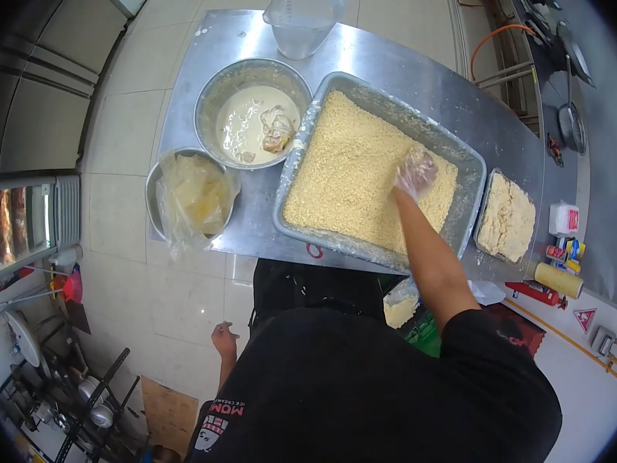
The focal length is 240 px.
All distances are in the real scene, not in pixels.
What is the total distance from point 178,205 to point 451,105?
792mm

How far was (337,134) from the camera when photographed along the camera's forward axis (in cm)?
47.5

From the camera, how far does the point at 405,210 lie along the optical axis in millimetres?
463

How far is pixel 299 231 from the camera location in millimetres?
438

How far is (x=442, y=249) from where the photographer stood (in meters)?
0.370

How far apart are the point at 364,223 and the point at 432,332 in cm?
32.7

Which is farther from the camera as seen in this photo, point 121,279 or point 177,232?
point 121,279

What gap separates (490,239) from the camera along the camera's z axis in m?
0.615

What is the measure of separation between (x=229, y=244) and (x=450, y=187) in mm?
602

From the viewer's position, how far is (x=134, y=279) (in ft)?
4.667

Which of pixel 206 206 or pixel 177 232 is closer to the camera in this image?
pixel 177 232

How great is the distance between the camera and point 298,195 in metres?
0.458

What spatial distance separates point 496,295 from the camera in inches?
40.66

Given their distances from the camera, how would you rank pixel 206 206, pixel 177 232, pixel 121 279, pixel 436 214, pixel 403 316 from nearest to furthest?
pixel 177 232 → pixel 206 206 → pixel 436 214 → pixel 403 316 → pixel 121 279

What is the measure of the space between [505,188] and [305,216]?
70.3 centimetres

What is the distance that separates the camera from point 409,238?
0.434m

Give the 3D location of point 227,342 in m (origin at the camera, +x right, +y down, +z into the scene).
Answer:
(-0.235, 0.319, 0.601)

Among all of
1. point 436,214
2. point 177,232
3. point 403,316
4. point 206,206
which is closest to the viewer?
point 177,232

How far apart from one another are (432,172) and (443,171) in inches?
3.42

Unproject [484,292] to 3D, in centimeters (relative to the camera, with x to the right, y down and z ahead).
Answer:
(99.7, 34.8, 103.3)

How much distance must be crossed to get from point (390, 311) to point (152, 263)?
1.578m

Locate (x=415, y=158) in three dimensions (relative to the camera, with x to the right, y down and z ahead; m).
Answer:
(0.255, -0.176, 0.507)
